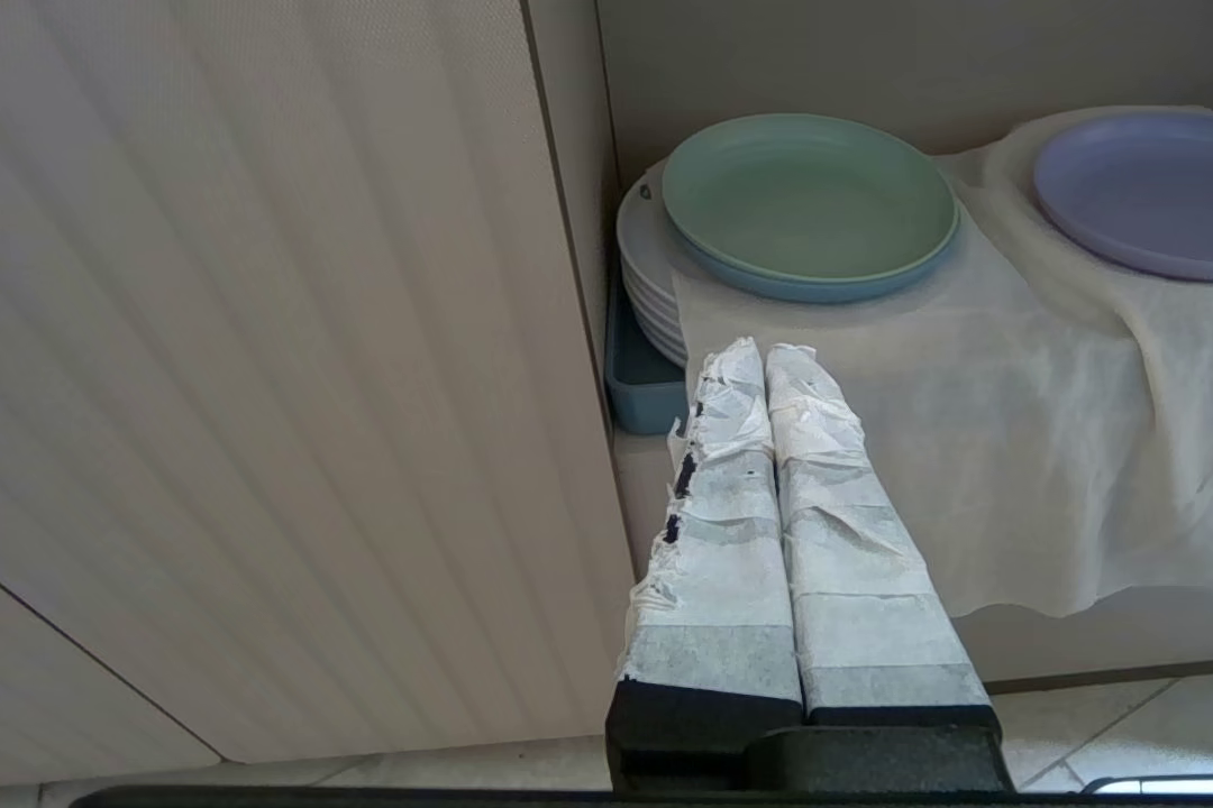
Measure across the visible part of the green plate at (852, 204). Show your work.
Real size: about 19.6 cm
Opposite edges: (662, 179), (957, 218)
Size in pixels = sqrt((957 - 662)^2 + (218 - 179)^2) = 298 px
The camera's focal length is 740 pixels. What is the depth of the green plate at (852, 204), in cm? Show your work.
Depth = focal length * real size / size in pixels = 740 * 19.6 / 298 = 48.7 cm
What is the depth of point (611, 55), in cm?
62.9
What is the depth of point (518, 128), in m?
0.285
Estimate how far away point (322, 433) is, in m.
0.377
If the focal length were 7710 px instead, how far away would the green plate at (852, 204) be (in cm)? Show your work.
Depth = focal length * real size / size in pixels = 7710 * 19.6 / 298 = 507.1 cm
